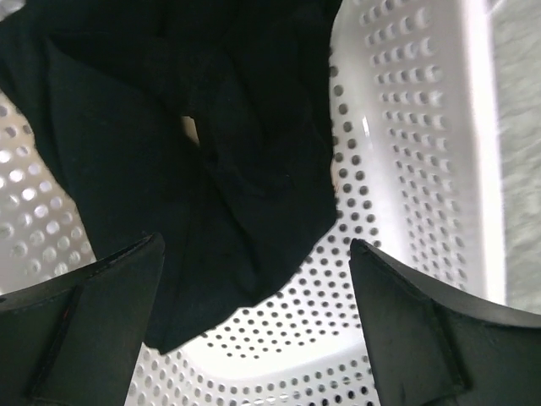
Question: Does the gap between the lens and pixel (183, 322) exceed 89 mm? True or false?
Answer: True

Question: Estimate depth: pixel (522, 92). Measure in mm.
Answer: I'd estimate 218 mm.

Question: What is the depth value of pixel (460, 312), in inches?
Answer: I'd estimate 2.7 in.

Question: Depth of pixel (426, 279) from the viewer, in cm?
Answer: Its depth is about 9.7 cm.

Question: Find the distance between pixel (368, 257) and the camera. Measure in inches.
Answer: It's about 4.8 in away.

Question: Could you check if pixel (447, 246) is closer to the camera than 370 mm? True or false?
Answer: True

